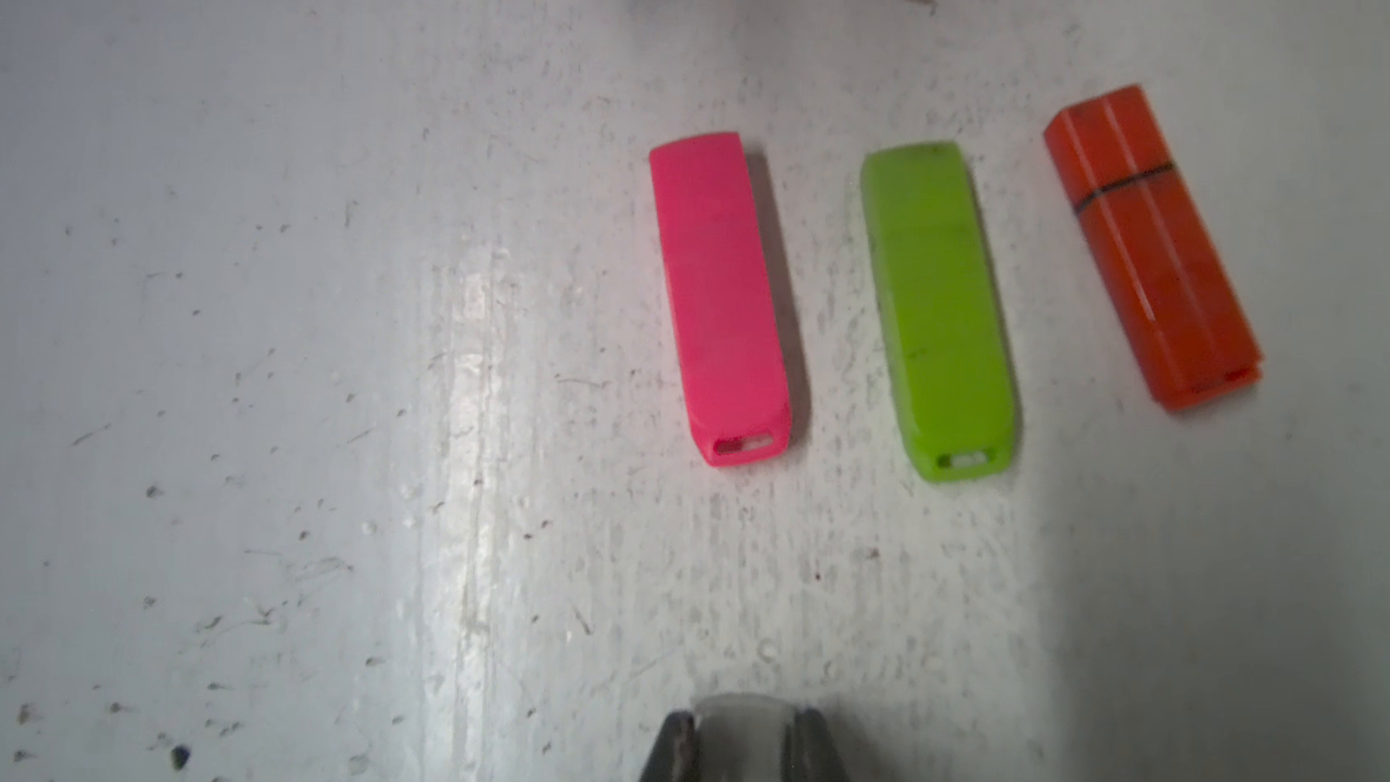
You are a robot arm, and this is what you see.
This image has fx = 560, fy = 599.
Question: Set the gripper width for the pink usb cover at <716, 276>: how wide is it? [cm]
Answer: 1.7

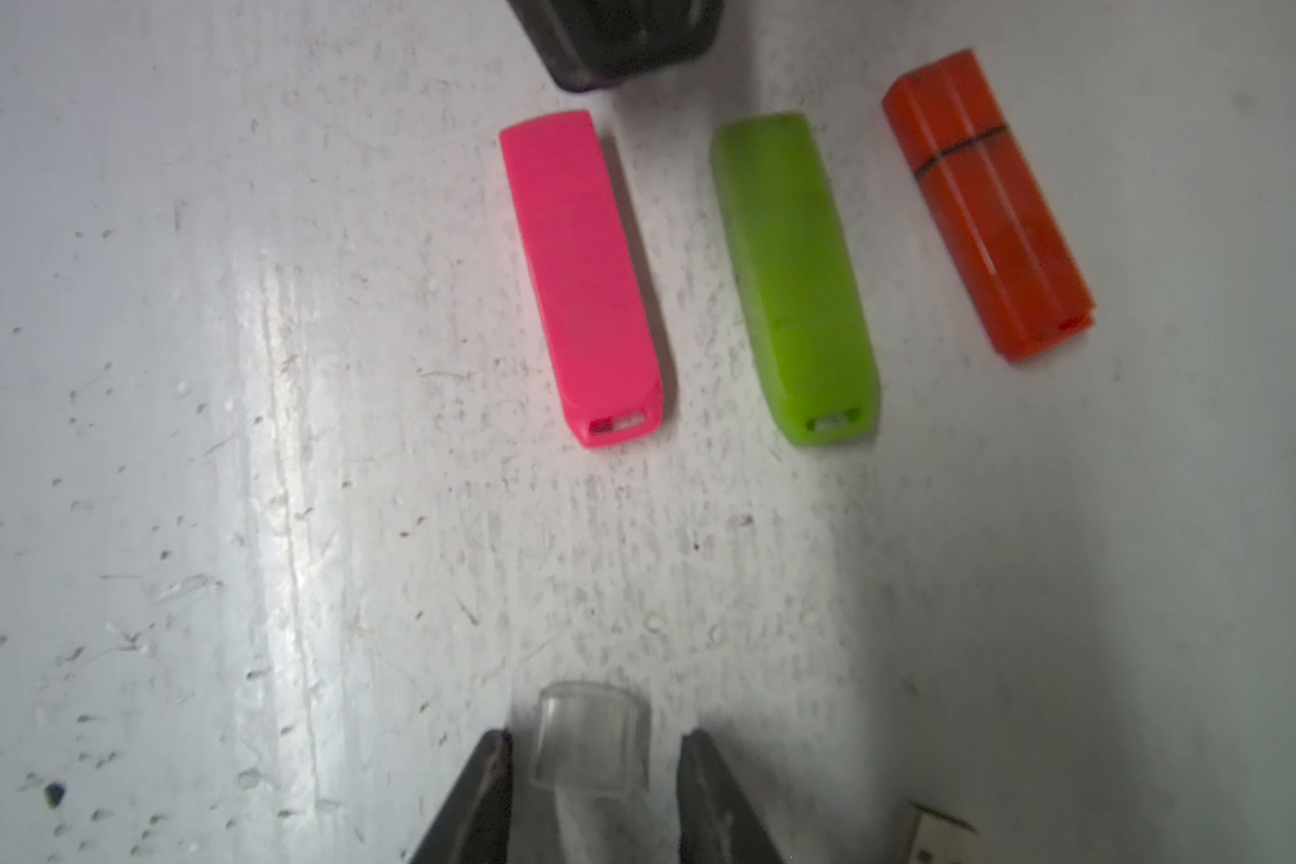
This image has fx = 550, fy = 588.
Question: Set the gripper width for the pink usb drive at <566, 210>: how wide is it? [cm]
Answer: 1.8

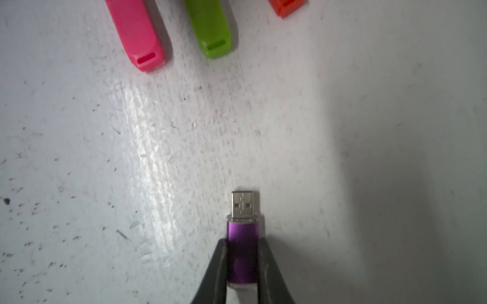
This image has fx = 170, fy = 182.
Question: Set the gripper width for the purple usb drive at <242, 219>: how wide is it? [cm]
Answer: 1.6

